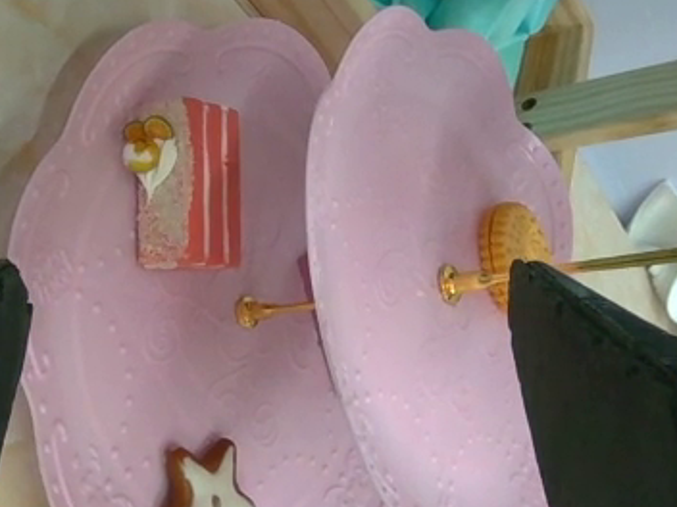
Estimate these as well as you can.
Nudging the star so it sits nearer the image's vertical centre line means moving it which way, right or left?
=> Right
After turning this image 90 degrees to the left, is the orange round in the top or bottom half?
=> Top
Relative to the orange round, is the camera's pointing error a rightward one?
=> No
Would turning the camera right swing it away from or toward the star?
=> Away from
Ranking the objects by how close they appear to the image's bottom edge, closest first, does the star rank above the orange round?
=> Yes
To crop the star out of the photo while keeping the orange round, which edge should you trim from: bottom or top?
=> Bottom
